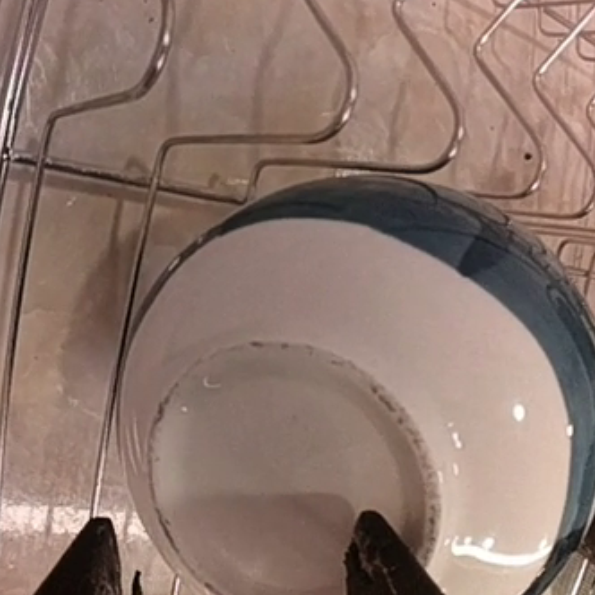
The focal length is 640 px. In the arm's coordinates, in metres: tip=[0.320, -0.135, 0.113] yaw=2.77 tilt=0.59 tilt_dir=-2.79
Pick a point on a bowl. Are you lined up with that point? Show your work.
Bowl: pixel (366, 343)
Spot straight below the gripper: (230, 537)
Error right in the picture ≈ 0.018 m
Error up in the picture ≈ 0.033 m
Picture right, in the arm's axes = (cos(yaw), sin(yaw)) = (cos(2.77), sin(2.77)) = (-0.932, 0.363)
Picture up, in the arm's axes = (-sin(yaw), cos(yaw)) = (-0.363, -0.932)
Move = error right * picture right + error up * picture up = 0.018 * (-0.932, 0.363) + 0.033 * (-0.363, -0.932) = (-0.029, -0.024) m
Target = tip + move = (0.320, -0.135) + (-0.029, -0.024) = (0.291, -0.159) m
Length of the move = sqrt((-0.029)^2 + (-0.024)^2) = 0.038 m
Lined up (within 0.02 m)? 0.038 >= 0.02, so no
